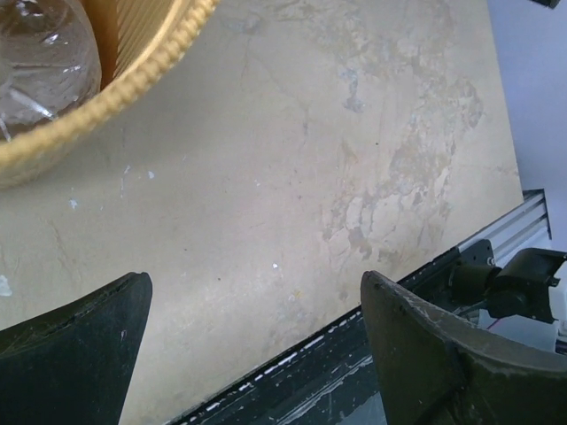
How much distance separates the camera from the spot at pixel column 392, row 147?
52.5 centimetres

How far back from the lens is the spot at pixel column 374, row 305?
12.9 centimetres

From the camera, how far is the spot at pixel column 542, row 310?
45.2 centimetres

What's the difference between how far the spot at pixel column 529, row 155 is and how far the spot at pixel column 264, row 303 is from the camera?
29.0 centimetres

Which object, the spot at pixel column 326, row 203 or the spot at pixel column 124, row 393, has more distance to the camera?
the spot at pixel column 326, row 203

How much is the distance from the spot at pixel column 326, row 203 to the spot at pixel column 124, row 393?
36.8 centimetres

